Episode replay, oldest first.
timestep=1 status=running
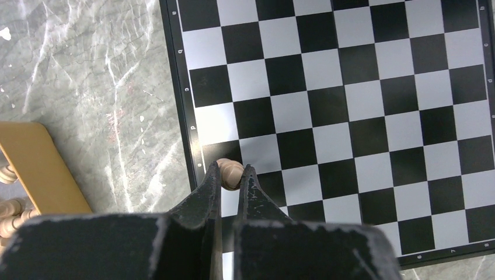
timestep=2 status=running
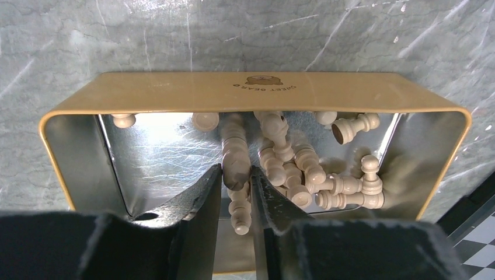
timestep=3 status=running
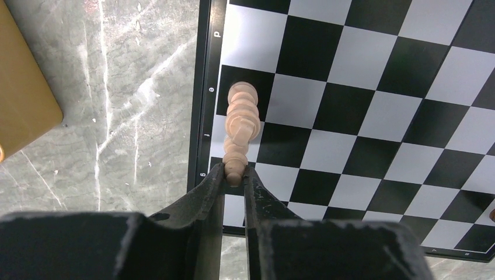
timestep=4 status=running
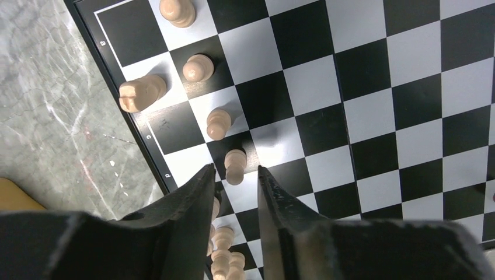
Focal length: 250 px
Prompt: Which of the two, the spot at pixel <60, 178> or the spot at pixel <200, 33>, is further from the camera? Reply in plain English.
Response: The spot at pixel <60, 178> is the farther one.

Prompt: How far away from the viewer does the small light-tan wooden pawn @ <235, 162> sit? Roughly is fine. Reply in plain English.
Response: 6 inches from the camera.

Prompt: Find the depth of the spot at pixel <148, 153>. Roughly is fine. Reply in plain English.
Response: I'd say 7 inches.

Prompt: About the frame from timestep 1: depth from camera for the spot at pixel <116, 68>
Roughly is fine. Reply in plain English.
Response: 9 inches or so.

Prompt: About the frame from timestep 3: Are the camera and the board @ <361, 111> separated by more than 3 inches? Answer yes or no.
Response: yes

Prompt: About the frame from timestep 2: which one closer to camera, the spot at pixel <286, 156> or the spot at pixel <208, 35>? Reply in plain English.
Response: The spot at pixel <208, 35> is in front.

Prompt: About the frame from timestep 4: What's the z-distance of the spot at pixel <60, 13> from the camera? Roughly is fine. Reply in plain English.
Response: I'd estimate 6 inches.

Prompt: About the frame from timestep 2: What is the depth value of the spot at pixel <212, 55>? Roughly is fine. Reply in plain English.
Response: It's roughly 5 inches from the lens.

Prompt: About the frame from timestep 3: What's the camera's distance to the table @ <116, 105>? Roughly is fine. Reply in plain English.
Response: It's roughly 7 inches from the lens.

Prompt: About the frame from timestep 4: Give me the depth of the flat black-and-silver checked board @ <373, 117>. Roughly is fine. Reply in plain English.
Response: I'd estimate 7 inches.

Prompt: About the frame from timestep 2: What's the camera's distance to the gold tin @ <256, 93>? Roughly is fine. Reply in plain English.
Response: I'd say 4 inches.

